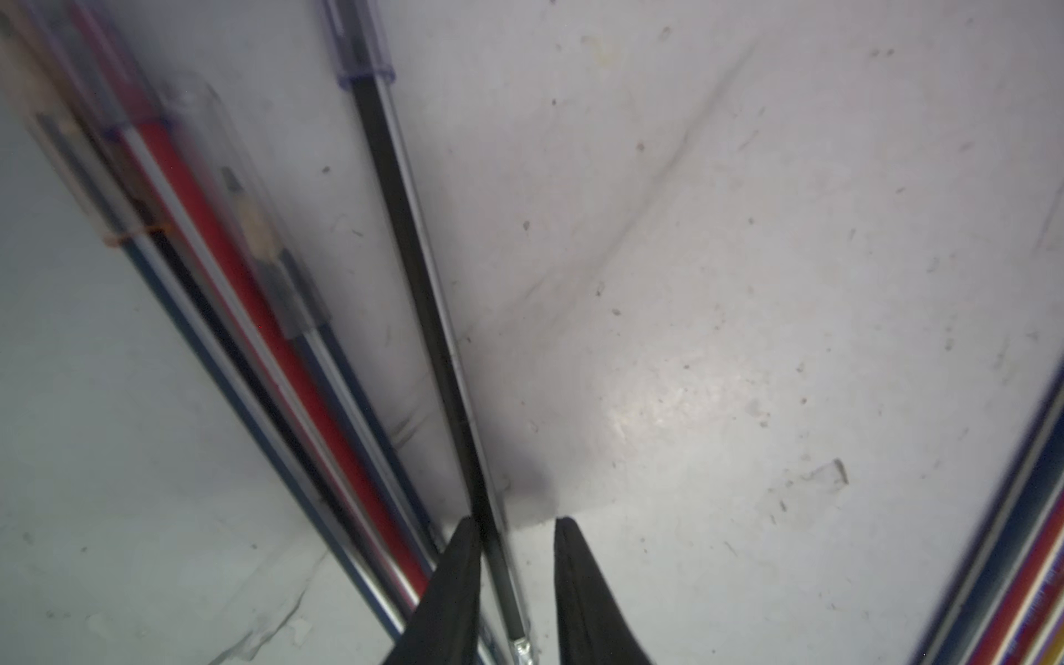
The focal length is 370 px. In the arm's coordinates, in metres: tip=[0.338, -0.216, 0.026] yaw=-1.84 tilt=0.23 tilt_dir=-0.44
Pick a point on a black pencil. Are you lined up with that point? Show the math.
Black pencil: at (414, 259)
Spot straight below the gripper: (523, 519)
Error right in the image ≈ -0.023 m
Error up in the image ≈ 0.066 m
Image right, in the arm's axes = (cos(yaw), sin(yaw)) = (cos(-1.84), sin(-1.84)) = (-0.266, -0.964)
Image up, in the arm's axes = (-sin(yaw), cos(yaw)) = (0.964, -0.266)
Move = error right * image right + error up * image up = -0.023 * (-0.266, -0.964) + 0.066 * (0.964, -0.266) = (0.070, 0.005) m
Goal = tip + move = (0.338, -0.216) + (0.070, 0.005) = (0.408, -0.211) m
Distance to move = sqrt(0.070^2 + 0.005^2) = 0.070 m
Lined up (within 0.02 m)? 0.070 >= 0.02, so no
